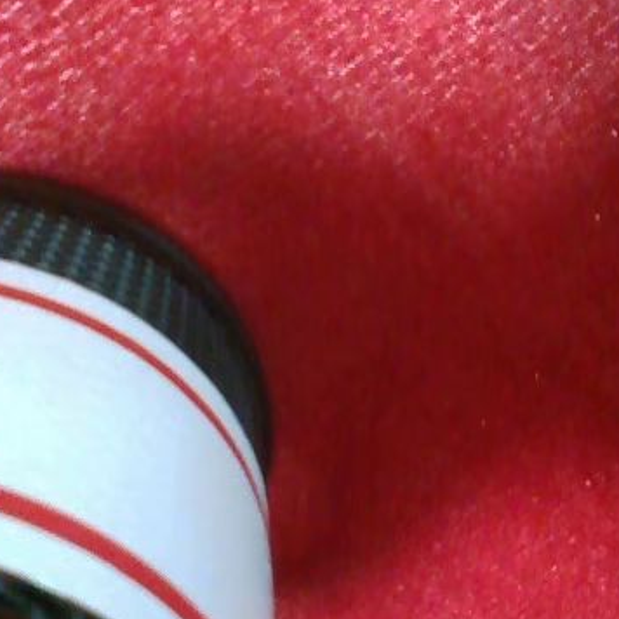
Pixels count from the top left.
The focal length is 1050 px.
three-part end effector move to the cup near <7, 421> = left by 3.2 cm / up by 3.4 cm / back by 2.3 cm
